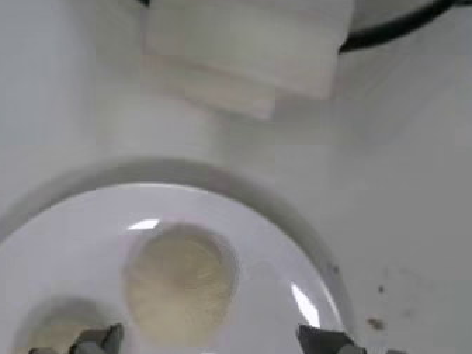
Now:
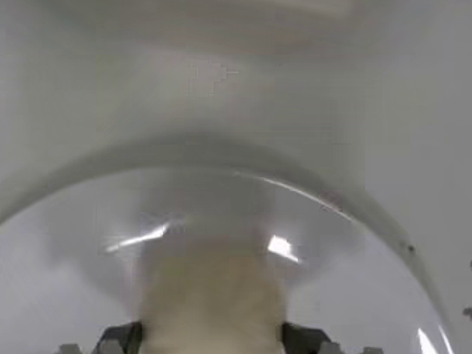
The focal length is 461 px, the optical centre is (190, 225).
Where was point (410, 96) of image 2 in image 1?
[351, 158]
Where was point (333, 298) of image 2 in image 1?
[268, 293]
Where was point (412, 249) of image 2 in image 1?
[336, 269]
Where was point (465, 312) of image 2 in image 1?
[369, 321]
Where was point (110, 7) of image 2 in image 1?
[144, 66]
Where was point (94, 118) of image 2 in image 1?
[121, 141]
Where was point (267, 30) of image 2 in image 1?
[253, 96]
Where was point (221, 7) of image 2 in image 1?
[222, 76]
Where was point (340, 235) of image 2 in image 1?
[279, 248]
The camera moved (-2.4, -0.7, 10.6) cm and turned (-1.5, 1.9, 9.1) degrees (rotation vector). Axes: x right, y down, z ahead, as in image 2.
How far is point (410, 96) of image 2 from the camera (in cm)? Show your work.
In image 1: (351, 158)
Lens distortion: small
With the camera's turn undone = (351, 158) rotated by (1.5, -1.9, -9.1) degrees = (321, 123)
Parallax in x = 321 - 410 = -89 px
Pixels from centre = 321 - 190 = 131 px
Depth = (focal length * move right - pixels from centre * move ahead) / parallax = (461 * (-2.4) - 131 * 10.6) / (-89) = (-1106.4 - 1388.6) / (-89) = -2495 / (-89) = 28.0 cm
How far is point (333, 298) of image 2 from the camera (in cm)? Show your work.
In image 1: (268, 293)
Lens distortion: small
With the camera's turn undone = (268, 293) rotated by (1.5, -1.9, -9.1) degrees = (261, 269)
Parallax in x = 261 - 333 = -72 px
Pixels from centre = 261 - 190 = 71 px
Depth = (focal length * move right - pixels from centre * move ahead) / parallax = (461 * (-2.4) - 71 * 10.6) / (-72) = (-1106.4 - 752.6) / (-72) = -1859 / (-72) = 25.8 cm
